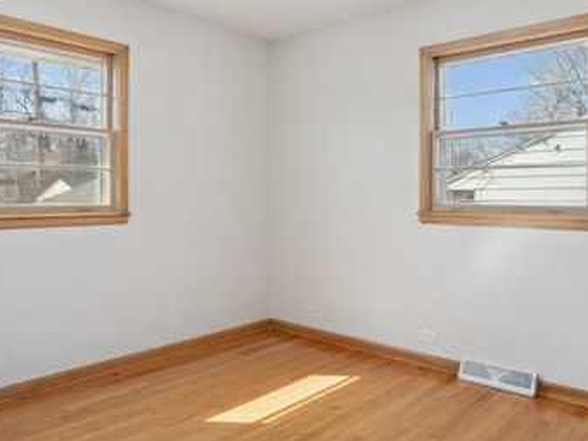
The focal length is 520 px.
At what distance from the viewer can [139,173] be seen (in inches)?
156

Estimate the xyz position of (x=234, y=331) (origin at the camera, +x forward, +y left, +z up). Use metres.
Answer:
(4.65, 0.50, -0.96)

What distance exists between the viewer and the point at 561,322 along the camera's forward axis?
10.3 ft

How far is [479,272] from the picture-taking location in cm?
351

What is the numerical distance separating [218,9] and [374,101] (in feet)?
4.65

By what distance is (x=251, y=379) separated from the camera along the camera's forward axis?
3.65m

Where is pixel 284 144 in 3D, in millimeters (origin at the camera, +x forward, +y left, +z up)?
(4804, 74, 716)

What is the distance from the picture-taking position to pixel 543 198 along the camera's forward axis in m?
3.26

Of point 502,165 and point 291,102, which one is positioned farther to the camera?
point 291,102

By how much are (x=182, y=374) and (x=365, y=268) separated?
1.59 m

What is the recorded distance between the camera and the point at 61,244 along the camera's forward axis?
11.8 feet

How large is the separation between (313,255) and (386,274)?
772mm

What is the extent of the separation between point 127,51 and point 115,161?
815 millimetres

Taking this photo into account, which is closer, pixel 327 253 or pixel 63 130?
pixel 63 130

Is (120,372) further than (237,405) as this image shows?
Yes

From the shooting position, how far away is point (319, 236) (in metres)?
4.55

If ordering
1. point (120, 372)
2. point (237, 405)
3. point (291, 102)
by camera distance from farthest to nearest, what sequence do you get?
point (291, 102) → point (120, 372) → point (237, 405)

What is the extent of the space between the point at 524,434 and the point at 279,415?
1345 millimetres

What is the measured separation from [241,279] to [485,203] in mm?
2259

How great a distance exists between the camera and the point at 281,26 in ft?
14.4

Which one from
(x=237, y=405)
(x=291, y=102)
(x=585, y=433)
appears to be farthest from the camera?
(x=291, y=102)

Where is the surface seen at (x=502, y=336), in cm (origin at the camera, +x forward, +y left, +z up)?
(343, -141, -77)

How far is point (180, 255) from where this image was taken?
4262mm
